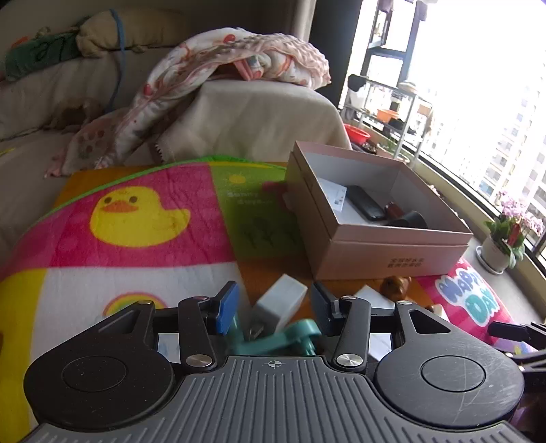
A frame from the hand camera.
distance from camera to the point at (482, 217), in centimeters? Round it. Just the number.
146
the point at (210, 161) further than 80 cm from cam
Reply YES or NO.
NO.
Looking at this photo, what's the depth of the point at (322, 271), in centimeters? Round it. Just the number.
23
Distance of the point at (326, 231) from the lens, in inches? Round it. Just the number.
9
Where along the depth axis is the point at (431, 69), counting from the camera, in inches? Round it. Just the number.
72
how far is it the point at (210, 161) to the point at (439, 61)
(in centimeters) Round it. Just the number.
263
